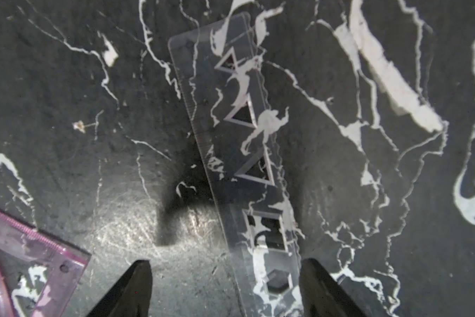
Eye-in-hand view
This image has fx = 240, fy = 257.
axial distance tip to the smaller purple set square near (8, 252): 11 mm
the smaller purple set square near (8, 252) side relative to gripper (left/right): left
